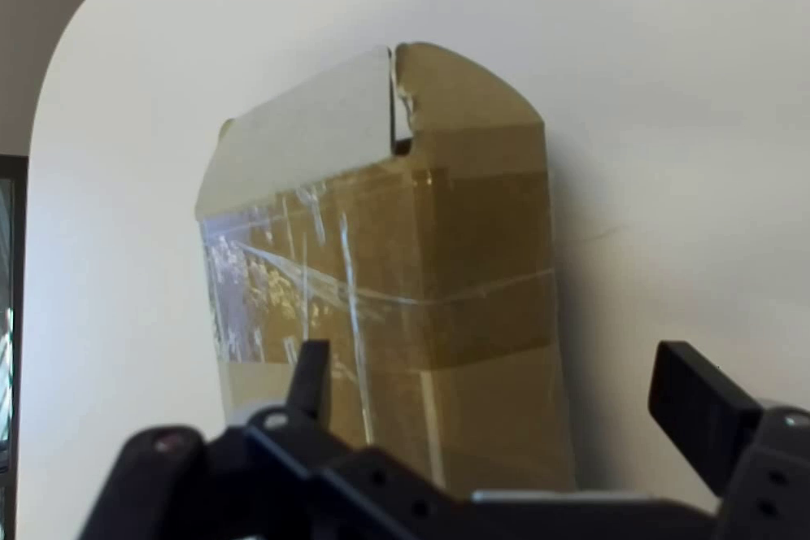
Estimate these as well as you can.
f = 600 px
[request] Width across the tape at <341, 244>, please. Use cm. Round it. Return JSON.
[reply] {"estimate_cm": 6}
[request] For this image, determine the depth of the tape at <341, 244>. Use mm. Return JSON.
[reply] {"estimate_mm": 181}
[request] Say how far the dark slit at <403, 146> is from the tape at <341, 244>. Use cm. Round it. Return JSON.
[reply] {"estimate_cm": 3}
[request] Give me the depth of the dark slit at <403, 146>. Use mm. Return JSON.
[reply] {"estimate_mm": 171}
